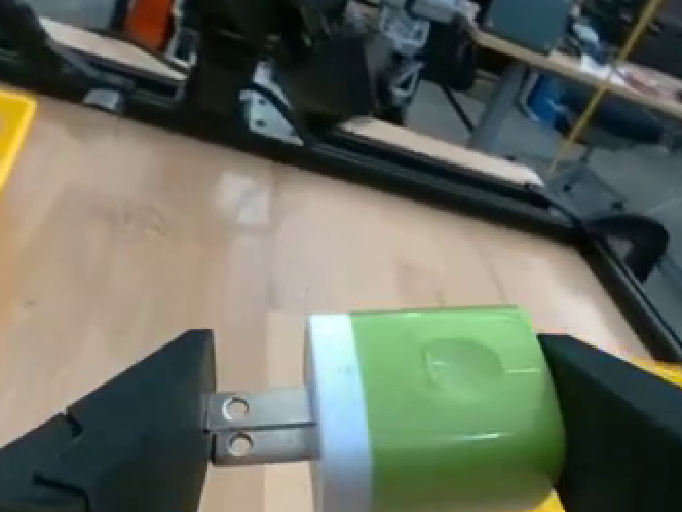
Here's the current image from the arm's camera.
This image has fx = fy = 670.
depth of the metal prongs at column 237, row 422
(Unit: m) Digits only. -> 0.092
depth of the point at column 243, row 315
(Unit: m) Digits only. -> 0.379
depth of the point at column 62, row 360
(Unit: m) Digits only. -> 0.303
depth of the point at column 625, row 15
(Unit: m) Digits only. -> 2.727
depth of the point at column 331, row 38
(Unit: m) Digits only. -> 0.319
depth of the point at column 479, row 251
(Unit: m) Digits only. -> 0.555
